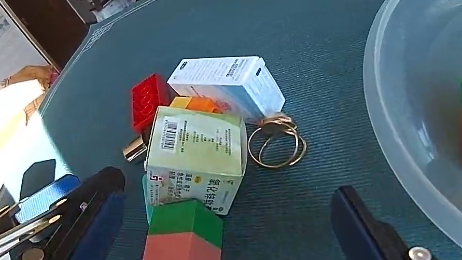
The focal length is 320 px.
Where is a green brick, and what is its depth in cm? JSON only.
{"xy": [186, 216], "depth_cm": 16.2}
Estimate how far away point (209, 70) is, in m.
0.217
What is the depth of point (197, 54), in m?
0.335
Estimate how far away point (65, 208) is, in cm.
14.5
